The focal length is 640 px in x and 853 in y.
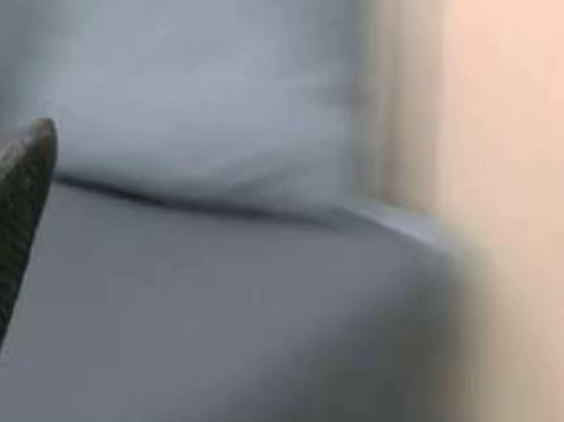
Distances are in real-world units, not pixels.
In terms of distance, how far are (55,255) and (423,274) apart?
0.500 meters

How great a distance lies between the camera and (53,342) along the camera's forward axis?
0.659m

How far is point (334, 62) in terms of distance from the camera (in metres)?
1.025

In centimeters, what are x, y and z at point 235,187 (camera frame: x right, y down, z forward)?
(-7.0, -2.8, 97.0)

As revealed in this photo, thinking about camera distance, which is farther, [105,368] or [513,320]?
[513,320]

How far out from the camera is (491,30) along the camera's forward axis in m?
0.909

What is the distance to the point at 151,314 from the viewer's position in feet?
2.355

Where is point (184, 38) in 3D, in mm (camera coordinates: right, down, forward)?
(-160, -213, 1040)

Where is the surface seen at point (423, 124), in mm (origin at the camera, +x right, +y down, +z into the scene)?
(226, -105, 1015)

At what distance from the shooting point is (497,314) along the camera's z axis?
0.986 metres

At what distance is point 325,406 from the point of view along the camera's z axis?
742 mm

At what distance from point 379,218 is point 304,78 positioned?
201 mm

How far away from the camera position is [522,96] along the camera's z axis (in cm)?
89.7

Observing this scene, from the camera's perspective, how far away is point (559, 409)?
3.097 feet

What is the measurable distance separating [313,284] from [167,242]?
216mm

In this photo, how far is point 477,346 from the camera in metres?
1.019

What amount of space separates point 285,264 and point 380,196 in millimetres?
310

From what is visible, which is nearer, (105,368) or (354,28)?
(105,368)

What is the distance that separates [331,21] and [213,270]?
391mm

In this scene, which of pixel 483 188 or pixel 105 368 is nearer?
pixel 105 368

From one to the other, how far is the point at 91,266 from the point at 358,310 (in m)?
0.335
